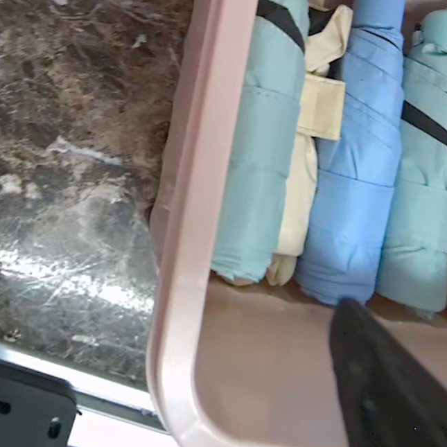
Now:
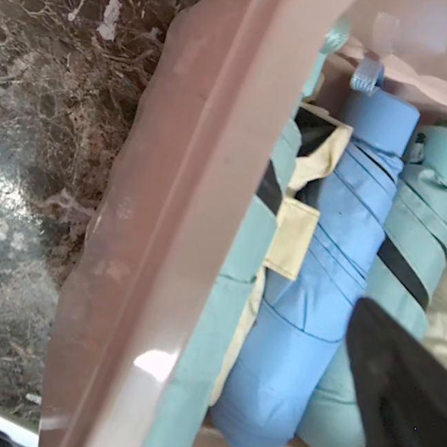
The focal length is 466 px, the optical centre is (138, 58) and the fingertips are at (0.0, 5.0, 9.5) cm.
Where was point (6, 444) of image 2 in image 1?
[64, 385]
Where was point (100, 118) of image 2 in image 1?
[73, 69]
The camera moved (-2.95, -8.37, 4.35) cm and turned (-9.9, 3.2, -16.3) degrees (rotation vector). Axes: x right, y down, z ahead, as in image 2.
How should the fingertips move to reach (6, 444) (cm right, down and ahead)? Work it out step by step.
Match in image 1: (64, 385)
Lens distortion: small
Corrected for the turn = (64, 385) rotated by (9.9, -3.2, 16.3) degrees = (-26, 248)
Shift in y = 248 - 444 = -196 px
Pixels from centre = 248 - 58 = 190 px
Depth = (focal length × move down - pixels from centre × move ahead) / shift = (466 × (-8.37) - 190 × 4.35) / (-196) = (-3900.42 - 826.5) / (-196) = -4726.92 / (-196) = 24.1 cm
Right of the camera ≈ -6.8 cm
Down from the camera ≈ 18.7 cm
From the fingertips = (right, down, depth) - fingertips = (-6.8, 18.7, 24.1) - (0.0, 5.0, 9.5) = (-6.8, 13.7, 14.6) cm
Would closing now pinch that exact spot? no
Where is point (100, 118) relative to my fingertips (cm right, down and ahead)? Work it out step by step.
Match in image 1: (73, 69)
Lens distortion: small
Corrected for the turn = (73, 69) rotated by (9.9, -3.2, 16.3) degrees = (56, -34)
Shift in y = -34 - 118 = -152 px
Pixels from centre = -34 - 58 = -92 px
Depth = (focal length × move down - pixels from centre × move ahead) / shift = (466 × (-8.37) - (-92) × 4.35) / (-152) = (-3900.42 - (-400.2)) / (-152) = -3500.22 / (-152) = 23.0 cm
Right of the camera ≈ -1.9 cm
Down from the camera ≈ 2.8 cm
From the fingertips = (right, down, depth) - fingertips = (-1.9, 2.8, 23.0) - (0.0, 5.0, 9.5) = (-1.9, -2.2, 13.5) cm
Would closing now pinch that exact spot? no
